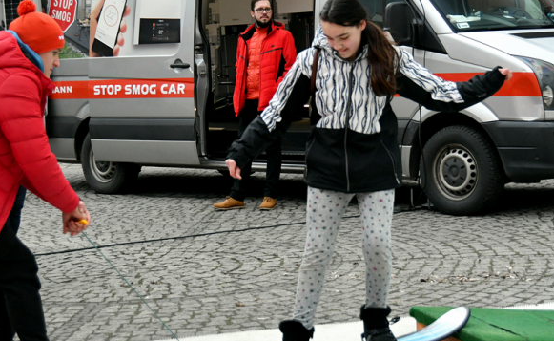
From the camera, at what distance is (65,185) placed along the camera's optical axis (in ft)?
11.6

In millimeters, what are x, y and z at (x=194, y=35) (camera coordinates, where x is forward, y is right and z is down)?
(9277, -836, -1355)

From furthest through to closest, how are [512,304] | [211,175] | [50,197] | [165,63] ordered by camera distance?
[211,175], [165,63], [512,304], [50,197]

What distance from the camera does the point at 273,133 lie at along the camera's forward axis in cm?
395

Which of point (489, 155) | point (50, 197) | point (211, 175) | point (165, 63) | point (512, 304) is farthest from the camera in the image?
point (211, 175)

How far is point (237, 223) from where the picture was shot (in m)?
8.17

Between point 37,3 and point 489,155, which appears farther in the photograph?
point 37,3

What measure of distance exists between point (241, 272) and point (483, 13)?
3407 millimetres

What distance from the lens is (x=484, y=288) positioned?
5.45 meters

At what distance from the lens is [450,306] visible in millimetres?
5045

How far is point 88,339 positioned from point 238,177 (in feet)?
4.88

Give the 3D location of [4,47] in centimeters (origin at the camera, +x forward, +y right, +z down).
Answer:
(347, -103, -46)

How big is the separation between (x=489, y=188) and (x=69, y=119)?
5077 mm

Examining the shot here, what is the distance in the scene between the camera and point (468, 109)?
7.56 metres

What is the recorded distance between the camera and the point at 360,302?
5.29 meters

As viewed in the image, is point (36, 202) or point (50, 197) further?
point (36, 202)

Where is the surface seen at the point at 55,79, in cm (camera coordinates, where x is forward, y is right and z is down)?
(1048, -253, -104)

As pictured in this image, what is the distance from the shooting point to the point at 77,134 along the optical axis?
1050 cm

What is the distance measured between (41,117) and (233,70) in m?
7.88

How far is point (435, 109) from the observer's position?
4077 mm

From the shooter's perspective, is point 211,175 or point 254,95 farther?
point 211,175

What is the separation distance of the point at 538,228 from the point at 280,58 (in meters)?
2.92

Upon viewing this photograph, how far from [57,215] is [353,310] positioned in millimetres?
4667
